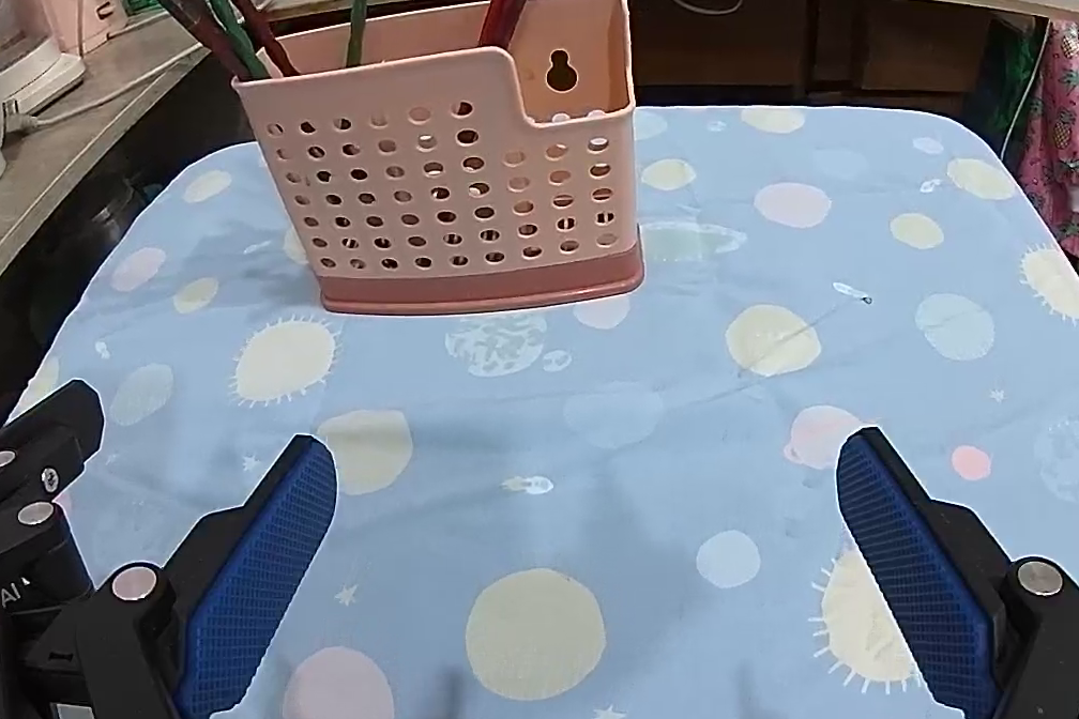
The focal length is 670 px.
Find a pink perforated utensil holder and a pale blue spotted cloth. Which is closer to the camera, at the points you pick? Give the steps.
Pink perforated utensil holder: pixel (451, 174), depth ≈ 29.9 cm
Pale blue spotted cloth: pixel (587, 671), depth ≈ 20.7 cm
Compare the depths: 20.7 < 29.9
Answer: pale blue spotted cloth
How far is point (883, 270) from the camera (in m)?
0.346
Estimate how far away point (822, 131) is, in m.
0.461
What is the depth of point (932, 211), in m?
0.383
